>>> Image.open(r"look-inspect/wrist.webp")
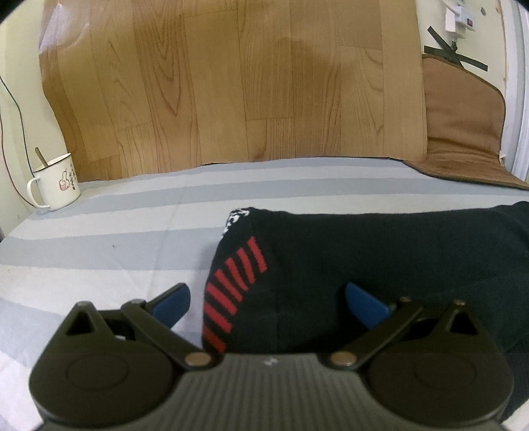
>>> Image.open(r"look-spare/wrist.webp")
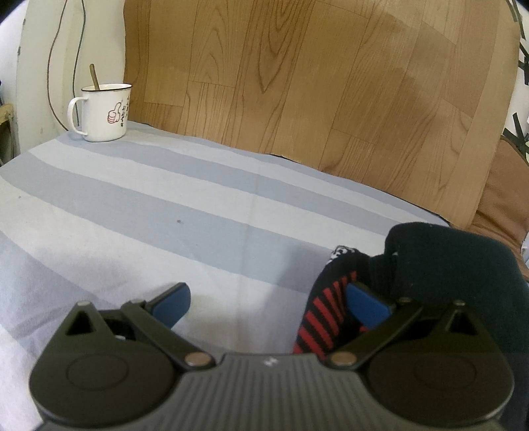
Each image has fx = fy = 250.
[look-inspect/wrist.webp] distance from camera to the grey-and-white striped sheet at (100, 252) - 22.2 cm
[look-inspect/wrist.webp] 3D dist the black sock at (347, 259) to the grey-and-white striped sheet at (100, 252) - 24.7 cm
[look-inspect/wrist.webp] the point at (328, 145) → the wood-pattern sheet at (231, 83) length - 21.1 cm
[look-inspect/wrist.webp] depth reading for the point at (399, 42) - 32.1 cm
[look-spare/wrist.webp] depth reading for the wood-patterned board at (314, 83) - 34.9 cm
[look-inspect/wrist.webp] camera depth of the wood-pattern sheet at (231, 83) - 37.2 cm
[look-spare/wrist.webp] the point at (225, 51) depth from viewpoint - 32.6 cm
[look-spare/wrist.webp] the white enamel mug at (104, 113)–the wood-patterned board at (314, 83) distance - 33.6 cm
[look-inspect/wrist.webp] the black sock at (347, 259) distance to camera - 15.2 cm
